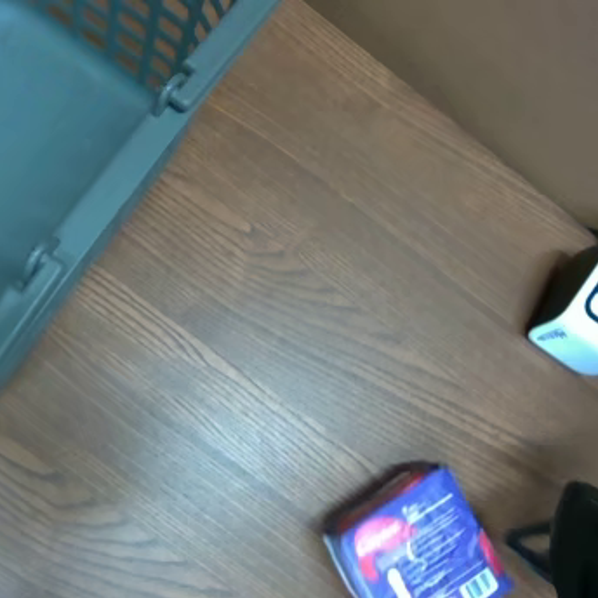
From where the picture was taken, the package seen at <419, 565> is about forty-seven centimetres away.
The left/right displacement of the package seen at <419, 565> relative to the tool tip is fifteen centimetres right.
